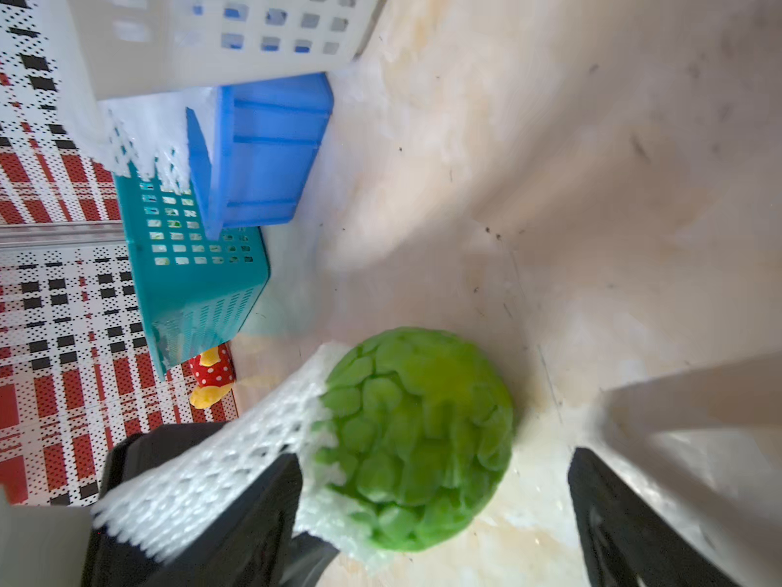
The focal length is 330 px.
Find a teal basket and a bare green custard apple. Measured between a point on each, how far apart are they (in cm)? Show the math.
Teal basket: at (202, 280), depth ≈ 29.2 cm
Bare green custard apple: at (417, 398), depth ≈ 10.2 cm
Gap across the image ≈ 20.2 cm
Depth gap = 29.2 − 10.2 = 19.0 cm
Straight-line distance = √(gap across the image² + depth gap²) = √(20.2² + 19.0²) = 27.7 cm
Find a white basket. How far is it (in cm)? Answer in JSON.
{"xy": [140, 45], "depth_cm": 10.6}
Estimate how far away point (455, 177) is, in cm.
13.2
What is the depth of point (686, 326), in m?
0.083
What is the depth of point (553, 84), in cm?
9.8
